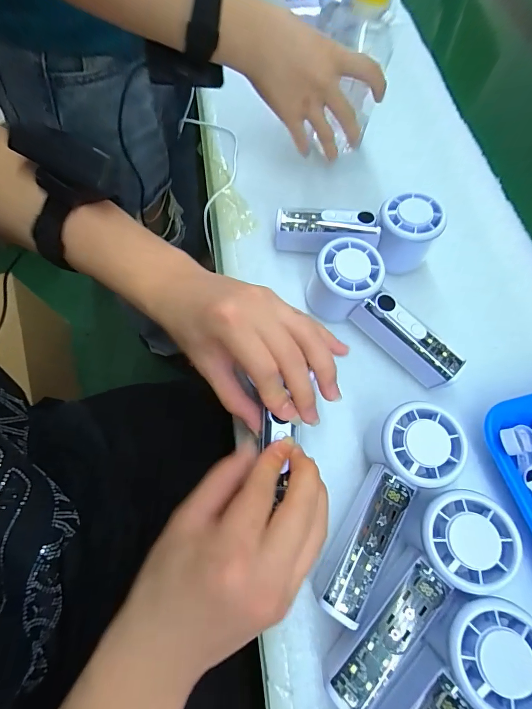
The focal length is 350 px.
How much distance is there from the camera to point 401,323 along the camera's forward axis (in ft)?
0.946

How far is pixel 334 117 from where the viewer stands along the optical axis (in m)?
0.356

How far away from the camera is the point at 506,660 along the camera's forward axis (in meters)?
0.196

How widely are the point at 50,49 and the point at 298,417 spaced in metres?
0.423

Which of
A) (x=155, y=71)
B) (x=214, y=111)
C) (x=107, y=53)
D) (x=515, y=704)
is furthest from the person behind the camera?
(x=214, y=111)

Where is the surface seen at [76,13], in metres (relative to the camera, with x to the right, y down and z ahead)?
(-0.172, -0.310, 0.315)

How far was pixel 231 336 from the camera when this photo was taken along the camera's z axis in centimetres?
22.4

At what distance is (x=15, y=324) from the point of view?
2.703 feet

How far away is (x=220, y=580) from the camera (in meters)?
0.173

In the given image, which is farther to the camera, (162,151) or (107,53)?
(162,151)

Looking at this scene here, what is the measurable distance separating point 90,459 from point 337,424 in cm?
31.4

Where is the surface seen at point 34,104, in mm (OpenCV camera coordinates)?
(-259, -279, 387)

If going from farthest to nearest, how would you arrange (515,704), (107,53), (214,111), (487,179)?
(214,111) > (487,179) > (107,53) > (515,704)

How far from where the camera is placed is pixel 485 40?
90.0cm

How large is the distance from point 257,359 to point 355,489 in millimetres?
140

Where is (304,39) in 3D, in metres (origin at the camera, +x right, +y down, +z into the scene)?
(0.033, -0.266, 0.293)

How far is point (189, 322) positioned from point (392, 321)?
0.167m

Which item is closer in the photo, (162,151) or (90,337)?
(162,151)

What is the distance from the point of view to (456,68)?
1015 millimetres

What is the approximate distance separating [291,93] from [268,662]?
1.507ft

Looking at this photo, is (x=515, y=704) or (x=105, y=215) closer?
(x=515, y=704)

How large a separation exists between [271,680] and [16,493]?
221 mm

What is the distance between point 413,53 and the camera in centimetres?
48.3
